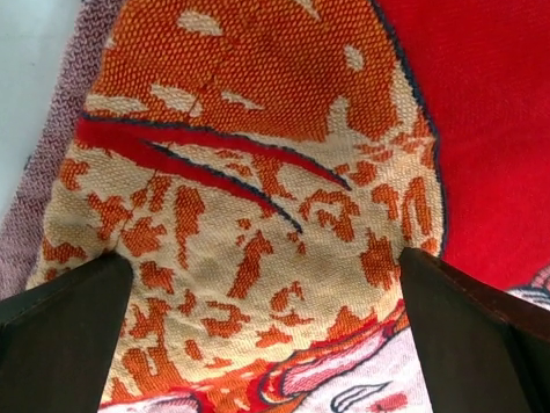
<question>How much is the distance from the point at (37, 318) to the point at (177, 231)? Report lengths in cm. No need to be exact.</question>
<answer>4 cm</answer>
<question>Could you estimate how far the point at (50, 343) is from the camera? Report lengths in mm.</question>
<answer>97 mm</answer>
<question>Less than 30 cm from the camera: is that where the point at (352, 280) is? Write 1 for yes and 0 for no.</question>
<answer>1</answer>
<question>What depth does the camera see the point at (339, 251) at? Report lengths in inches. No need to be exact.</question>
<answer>5 in</answer>
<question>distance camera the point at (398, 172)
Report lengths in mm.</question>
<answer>128 mm</answer>
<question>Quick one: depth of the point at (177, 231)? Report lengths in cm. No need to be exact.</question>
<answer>13 cm</answer>
